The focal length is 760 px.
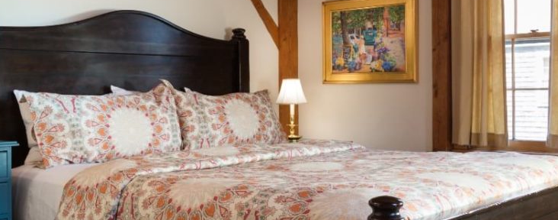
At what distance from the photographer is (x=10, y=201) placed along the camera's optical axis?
340cm

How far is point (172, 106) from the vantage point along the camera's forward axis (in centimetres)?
425

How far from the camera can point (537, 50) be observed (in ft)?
15.2

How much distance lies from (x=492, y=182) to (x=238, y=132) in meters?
1.91

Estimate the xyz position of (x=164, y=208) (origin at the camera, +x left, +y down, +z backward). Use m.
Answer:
(0.43, 0.37, -2.81)

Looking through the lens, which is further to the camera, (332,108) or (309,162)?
(332,108)

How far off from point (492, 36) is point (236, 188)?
2.55m

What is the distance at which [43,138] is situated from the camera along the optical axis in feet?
11.8

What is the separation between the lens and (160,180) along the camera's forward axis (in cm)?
297

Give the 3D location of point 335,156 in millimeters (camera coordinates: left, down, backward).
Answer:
(-294, 241, -4004)

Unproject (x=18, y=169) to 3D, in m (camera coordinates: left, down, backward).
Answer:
(1.26, 0.29, -3.63)

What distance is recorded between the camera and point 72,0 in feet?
14.1

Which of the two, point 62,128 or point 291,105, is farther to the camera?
point 291,105

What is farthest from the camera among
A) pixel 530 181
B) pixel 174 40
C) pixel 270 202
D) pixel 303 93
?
pixel 303 93

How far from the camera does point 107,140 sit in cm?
376

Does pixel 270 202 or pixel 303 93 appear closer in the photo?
pixel 270 202

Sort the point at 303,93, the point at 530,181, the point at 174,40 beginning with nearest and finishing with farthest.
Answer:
the point at 530,181, the point at 174,40, the point at 303,93

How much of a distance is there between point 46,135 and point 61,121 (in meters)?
0.11

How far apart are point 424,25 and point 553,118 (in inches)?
41.4

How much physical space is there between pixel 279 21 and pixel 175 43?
3.72ft

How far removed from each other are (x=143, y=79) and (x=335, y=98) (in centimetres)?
157

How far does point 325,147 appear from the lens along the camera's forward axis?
14.0 ft

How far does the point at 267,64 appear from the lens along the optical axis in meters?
5.62
